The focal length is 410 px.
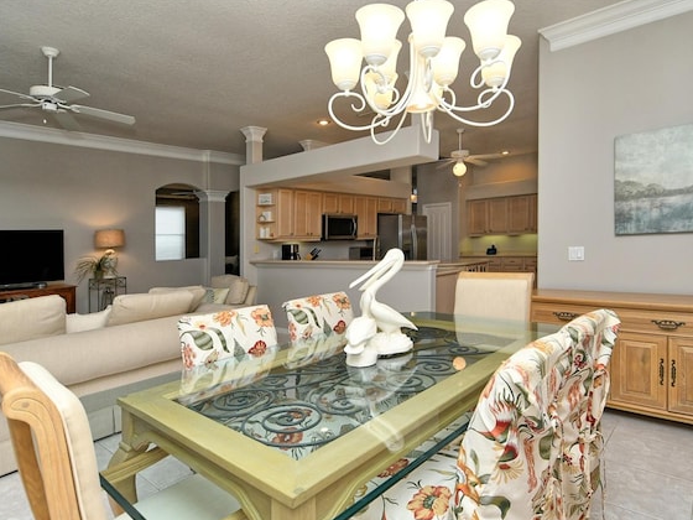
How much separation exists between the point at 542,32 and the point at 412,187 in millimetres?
5562

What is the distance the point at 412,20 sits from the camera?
1798 millimetres

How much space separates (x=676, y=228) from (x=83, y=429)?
3.34 m

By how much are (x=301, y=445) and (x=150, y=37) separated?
3.41m

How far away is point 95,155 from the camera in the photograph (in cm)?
612

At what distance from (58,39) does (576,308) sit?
4.28 m

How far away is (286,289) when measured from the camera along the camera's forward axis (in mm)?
5657

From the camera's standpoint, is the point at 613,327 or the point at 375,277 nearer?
the point at 613,327

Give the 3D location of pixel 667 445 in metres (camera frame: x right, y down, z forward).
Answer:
(1.82, 1.05, 2.35)

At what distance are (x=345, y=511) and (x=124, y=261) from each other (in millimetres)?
6482

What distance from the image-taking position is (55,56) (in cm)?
346

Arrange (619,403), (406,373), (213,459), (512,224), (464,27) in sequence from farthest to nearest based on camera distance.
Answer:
(512,224)
(464,27)
(619,403)
(406,373)
(213,459)

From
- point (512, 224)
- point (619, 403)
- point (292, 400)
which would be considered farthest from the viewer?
point (512, 224)

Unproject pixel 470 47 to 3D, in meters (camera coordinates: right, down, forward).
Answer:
(1.03, -1.76, 3.44)

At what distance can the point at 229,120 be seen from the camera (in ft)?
17.6

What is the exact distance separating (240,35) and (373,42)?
5.79 ft

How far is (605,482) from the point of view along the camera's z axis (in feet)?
6.64

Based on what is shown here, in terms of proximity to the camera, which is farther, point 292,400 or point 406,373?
point 406,373

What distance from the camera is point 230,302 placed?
5.01 metres

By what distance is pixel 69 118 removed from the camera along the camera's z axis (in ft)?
13.1

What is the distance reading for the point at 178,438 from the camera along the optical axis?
1102 mm

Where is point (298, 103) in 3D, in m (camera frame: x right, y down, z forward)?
(-0.54, -1.78, 4.69)

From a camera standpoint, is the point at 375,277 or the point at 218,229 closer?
the point at 375,277
